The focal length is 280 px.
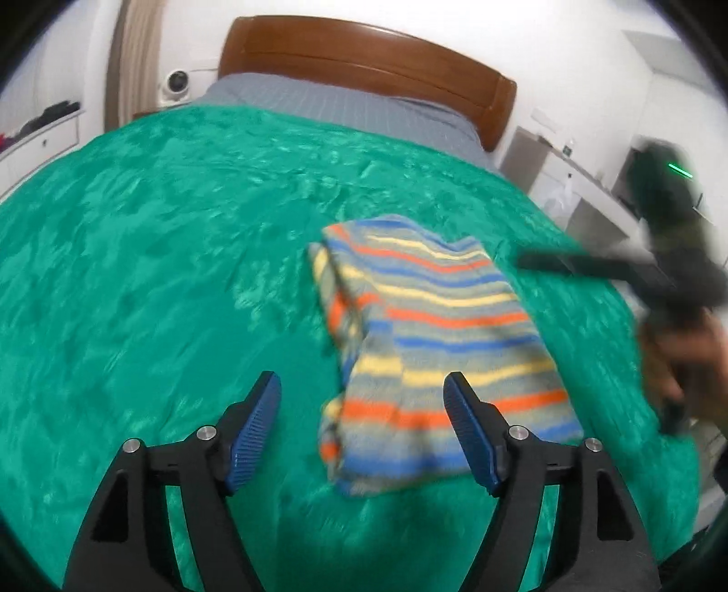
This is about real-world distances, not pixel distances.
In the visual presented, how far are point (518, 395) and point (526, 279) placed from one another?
0.689 ft

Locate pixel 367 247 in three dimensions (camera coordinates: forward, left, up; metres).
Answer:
(0.249, -0.006, 0.050)

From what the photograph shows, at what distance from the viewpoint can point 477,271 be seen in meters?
0.278

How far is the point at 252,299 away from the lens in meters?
0.187

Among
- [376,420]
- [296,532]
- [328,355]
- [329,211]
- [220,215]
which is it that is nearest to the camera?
[296,532]

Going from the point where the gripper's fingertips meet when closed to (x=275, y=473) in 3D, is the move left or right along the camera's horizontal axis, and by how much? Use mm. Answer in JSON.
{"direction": "left", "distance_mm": 41}

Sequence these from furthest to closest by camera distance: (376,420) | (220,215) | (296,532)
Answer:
(220,215)
(376,420)
(296,532)

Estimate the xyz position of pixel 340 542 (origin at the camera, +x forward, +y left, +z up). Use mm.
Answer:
(97, 10, -112)

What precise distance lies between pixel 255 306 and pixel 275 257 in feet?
0.186

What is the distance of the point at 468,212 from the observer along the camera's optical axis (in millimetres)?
446

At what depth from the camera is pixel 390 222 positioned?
294 millimetres

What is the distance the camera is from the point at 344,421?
0.445 ft

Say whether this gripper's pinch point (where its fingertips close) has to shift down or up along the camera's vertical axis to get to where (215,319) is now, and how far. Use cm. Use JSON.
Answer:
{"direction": "up", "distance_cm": 2.4}

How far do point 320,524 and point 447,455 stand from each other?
0.257ft

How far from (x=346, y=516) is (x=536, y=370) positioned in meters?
0.179

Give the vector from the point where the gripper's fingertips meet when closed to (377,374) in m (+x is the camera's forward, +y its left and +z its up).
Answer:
(0.024, -0.009, -0.005)

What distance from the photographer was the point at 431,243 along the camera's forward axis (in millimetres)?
295

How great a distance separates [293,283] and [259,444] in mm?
139

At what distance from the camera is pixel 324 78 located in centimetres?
110.8

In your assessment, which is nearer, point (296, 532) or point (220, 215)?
point (296, 532)

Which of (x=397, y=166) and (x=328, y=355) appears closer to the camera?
(x=328, y=355)

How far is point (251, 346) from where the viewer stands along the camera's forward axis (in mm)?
161

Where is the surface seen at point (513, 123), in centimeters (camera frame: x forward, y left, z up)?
(132.7, -97.0, 114.2)

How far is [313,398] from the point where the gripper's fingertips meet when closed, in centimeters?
3.8

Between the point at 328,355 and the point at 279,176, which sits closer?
the point at 328,355

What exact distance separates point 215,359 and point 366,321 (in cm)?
9.6

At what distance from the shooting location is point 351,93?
1.062m
